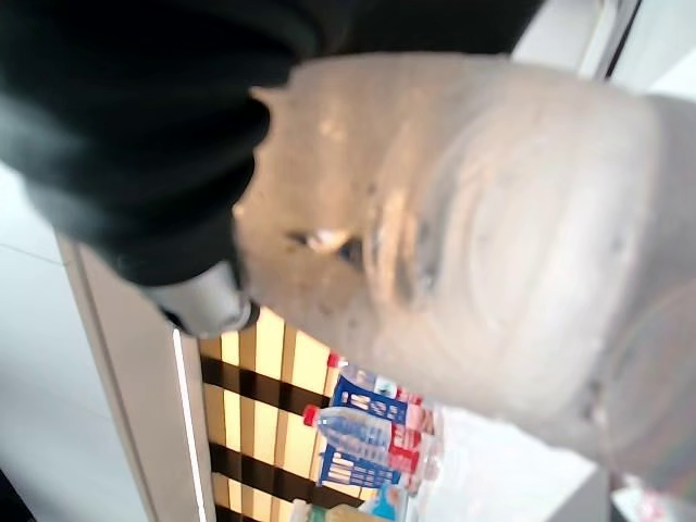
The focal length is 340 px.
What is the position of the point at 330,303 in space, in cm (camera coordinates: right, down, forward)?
(0.0, 0.6, 8.1)

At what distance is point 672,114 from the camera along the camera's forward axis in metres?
0.067

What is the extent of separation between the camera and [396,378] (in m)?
0.088

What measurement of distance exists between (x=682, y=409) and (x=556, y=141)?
0.060 metres

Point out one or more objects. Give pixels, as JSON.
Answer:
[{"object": "clear bottle wall", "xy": [468, 239]}]

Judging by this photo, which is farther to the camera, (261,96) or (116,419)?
(116,419)

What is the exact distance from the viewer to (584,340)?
0.072 metres

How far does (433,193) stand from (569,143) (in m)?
0.028

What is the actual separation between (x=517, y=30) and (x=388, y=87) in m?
0.028

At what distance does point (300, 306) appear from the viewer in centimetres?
8.5

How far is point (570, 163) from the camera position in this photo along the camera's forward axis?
0.219ft

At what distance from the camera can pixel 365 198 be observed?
70 mm

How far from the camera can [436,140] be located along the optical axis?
0.227ft

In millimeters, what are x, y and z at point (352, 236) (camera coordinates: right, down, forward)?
(5, -9, 73)

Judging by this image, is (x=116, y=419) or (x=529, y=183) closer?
(x=529, y=183)

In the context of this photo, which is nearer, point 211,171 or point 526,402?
point 211,171

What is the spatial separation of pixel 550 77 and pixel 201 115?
2.78 inches

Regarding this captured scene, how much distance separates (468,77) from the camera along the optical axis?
2.74 inches
